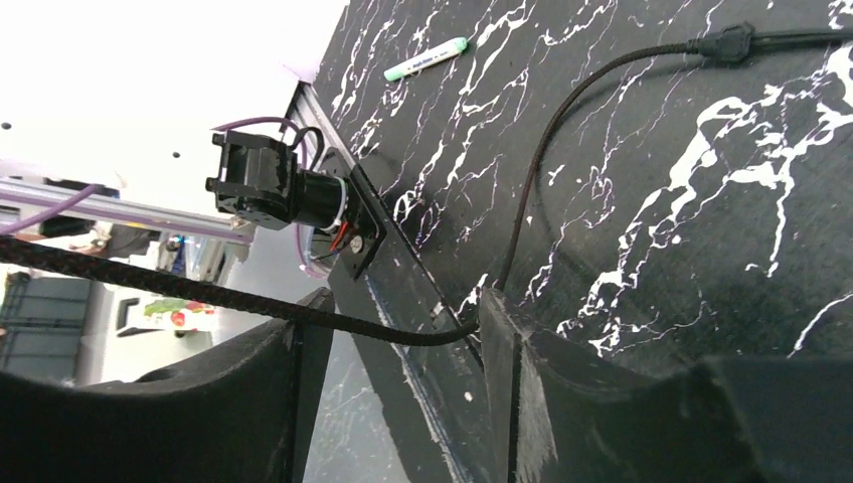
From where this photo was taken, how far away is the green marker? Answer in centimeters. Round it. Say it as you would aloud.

thirty-nine centimetres

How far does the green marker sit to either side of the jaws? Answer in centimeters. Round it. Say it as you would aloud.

four centimetres right

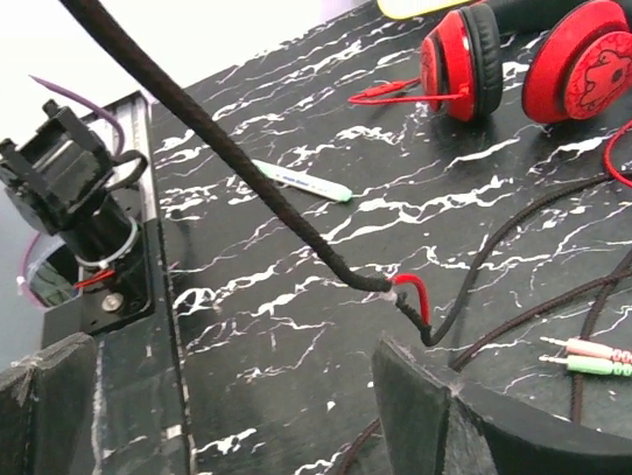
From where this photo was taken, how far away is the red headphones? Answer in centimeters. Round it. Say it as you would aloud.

thirty-four centimetres

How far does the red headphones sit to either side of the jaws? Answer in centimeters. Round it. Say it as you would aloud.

twenty-four centimetres right

